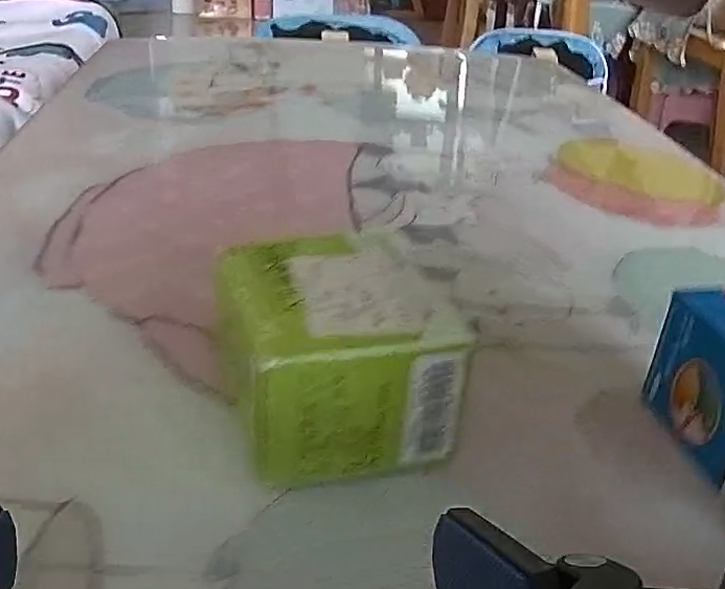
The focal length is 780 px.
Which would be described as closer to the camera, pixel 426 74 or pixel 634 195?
pixel 634 195

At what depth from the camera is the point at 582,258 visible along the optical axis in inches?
15.22

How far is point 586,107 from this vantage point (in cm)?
68.7

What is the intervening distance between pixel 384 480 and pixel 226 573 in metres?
0.059

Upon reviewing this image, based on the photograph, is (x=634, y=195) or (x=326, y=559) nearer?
(x=326, y=559)

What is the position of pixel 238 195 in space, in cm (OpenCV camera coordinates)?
(-6.7, -5.4, 42.0)

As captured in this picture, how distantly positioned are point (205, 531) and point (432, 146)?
373mm

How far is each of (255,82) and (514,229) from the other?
0.333 m

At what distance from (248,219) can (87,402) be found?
0.538 ft

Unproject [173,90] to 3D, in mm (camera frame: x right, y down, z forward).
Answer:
(-152, -170, 615)

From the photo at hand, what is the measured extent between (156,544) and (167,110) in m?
0.432

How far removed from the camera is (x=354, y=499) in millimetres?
222

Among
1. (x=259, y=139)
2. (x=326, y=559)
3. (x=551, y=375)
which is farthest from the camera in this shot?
(x=259, y=139)

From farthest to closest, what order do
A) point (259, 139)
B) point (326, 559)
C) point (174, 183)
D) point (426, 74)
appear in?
point (426, 74) > point (259, 139) > point (174, 183) > point (326, 559)

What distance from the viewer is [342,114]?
582mm

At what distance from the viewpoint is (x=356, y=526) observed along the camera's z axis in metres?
0.213

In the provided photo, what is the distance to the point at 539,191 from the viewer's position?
467mm

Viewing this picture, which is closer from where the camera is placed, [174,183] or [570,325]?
[570,325]

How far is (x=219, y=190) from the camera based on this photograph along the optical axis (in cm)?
42.2

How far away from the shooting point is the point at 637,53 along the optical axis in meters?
1.966

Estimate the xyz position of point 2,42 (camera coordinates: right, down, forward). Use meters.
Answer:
(-0.598, -0.441, 1.181)

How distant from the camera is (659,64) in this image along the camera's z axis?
1965mm

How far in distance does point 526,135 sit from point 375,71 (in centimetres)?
20.1
